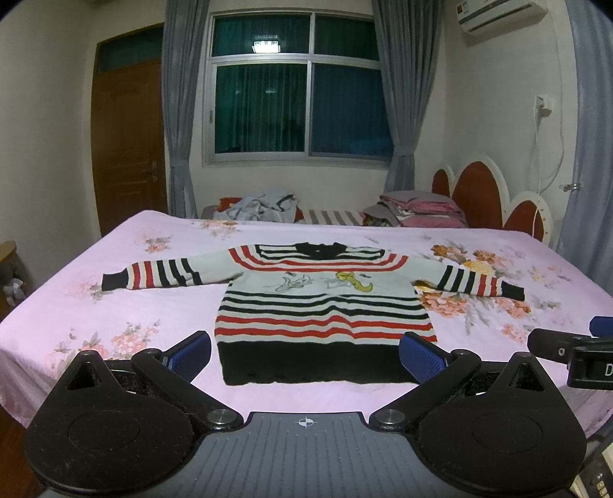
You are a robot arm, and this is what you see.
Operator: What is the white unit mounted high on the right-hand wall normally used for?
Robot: Cooling the room's air
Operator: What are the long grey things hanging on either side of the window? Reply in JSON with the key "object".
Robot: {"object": "curtains"}
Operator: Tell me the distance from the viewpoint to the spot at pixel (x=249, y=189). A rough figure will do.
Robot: It's about 236 centimeters away.
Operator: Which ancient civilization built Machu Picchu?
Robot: Machu Picchu was built by the Inca civilization.
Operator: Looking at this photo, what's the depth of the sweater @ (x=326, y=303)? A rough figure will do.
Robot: Looks like 60 centimeters.
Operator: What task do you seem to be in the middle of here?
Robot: I seem to be folding or laying out a piece of clothing on a bed.
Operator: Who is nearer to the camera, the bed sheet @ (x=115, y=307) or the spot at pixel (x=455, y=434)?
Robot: Pretty sure it's the spot at pixel (x=455, y=434).
